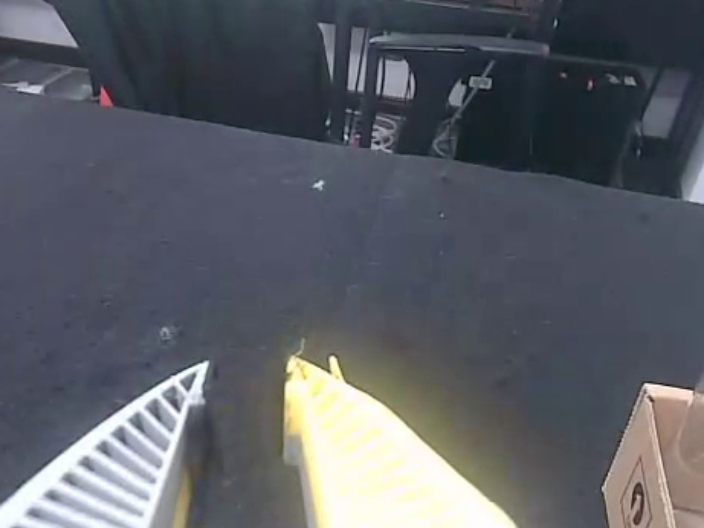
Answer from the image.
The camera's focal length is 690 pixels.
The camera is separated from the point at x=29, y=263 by 34.3 centimetres.
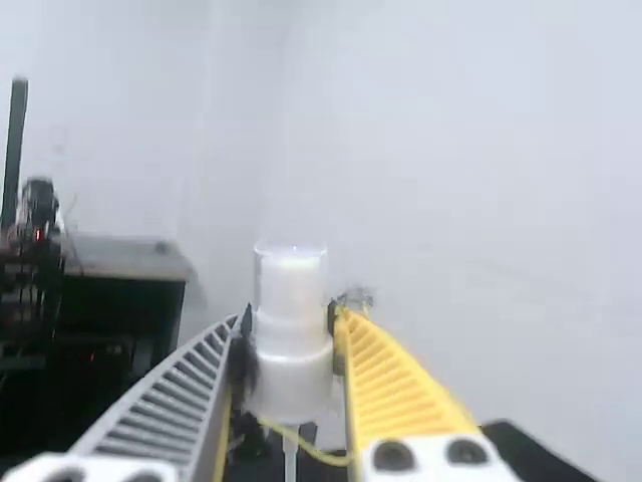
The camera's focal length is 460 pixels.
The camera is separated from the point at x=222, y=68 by 159.4 centimetres.
